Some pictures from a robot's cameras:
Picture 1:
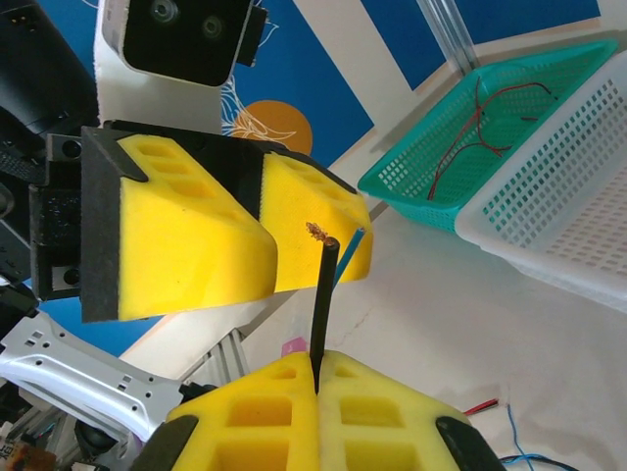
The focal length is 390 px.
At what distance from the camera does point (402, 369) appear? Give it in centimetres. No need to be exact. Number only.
48
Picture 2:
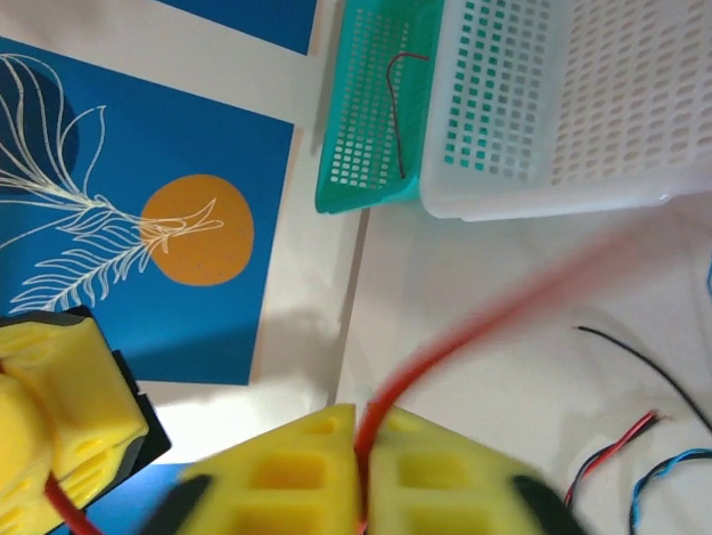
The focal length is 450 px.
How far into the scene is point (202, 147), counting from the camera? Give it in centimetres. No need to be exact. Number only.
64
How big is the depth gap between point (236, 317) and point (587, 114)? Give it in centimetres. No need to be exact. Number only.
33
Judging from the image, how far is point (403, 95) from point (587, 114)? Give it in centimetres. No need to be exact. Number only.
33
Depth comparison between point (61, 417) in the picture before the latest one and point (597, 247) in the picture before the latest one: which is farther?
point (61, 417) in the picture before the latest one
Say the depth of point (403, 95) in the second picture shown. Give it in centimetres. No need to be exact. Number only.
64
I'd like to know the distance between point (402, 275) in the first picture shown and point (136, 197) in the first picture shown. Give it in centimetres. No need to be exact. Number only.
56
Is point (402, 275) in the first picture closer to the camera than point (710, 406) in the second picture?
No
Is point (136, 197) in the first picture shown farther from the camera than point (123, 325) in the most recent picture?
No
